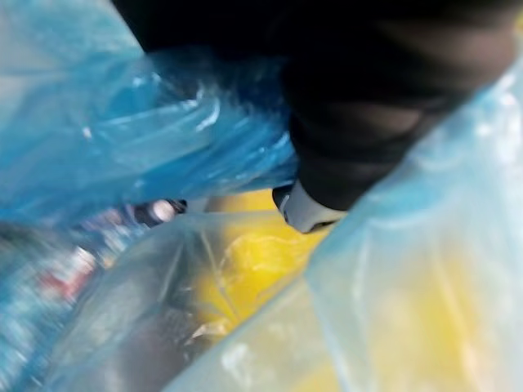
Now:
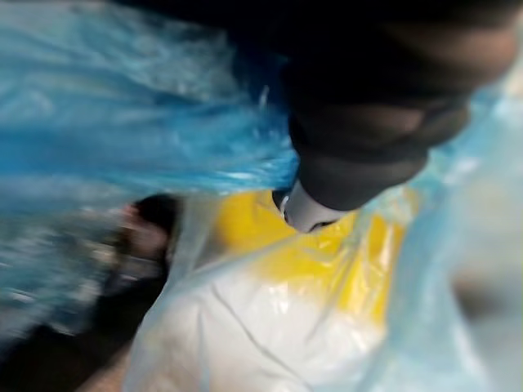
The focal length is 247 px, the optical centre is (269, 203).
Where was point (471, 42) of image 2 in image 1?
on the gripper
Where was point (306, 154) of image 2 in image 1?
on the gripper
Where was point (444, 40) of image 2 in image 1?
on the gripper
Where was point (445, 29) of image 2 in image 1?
on the gripper
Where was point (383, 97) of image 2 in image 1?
on the gripper
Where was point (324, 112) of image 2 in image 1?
on the gripper
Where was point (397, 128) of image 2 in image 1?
on the gripper
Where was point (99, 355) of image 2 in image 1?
out of view
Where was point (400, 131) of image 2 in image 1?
on the gripper
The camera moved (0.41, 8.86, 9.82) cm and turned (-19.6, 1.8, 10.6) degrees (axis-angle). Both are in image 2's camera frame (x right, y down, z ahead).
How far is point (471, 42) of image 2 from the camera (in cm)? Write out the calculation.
In image 1: it moves with the camera, so can't triangulate
Estimated depth ≈ 4.0 cm
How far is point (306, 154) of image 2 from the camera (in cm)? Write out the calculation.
In image 1: it moves with the camera, so can't triangulate
Estimated depth ≈ 9.0 cm
